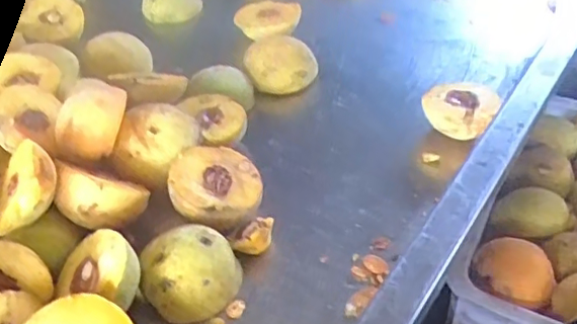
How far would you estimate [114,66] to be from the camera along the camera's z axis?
23.17 inches

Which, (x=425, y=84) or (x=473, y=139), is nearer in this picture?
(x=473, y=139)

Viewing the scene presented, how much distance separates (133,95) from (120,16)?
210 millimetres

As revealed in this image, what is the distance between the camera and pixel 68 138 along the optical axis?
44.4 cm

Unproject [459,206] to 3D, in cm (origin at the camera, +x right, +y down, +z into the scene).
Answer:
(11.0, 2.8, 39.0)

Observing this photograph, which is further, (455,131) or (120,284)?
(455,131)

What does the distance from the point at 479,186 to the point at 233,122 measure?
0.676ft

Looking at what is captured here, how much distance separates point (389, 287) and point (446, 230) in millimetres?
60

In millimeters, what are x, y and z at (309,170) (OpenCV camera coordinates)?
(17, 7, 501)

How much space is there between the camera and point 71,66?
0.569m

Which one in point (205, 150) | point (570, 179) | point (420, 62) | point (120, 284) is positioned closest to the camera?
point (120, 284)

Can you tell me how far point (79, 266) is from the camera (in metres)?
0.392

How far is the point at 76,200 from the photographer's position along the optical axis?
0.415m

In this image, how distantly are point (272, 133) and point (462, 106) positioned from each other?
0.534 feet

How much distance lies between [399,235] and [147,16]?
1.408ft

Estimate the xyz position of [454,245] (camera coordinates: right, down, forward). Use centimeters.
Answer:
(10.1, 5.1, 36.8)

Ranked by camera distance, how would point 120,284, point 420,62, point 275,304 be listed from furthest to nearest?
point 420,62 > point 275,304 > point 120,284

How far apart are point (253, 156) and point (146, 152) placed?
109 mm

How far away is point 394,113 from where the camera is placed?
57.3 centimetres

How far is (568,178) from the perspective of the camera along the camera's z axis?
0.682 meters

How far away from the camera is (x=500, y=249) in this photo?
1.893 ft

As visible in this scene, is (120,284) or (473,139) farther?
(473,139)

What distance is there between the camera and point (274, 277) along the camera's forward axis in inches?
16.52
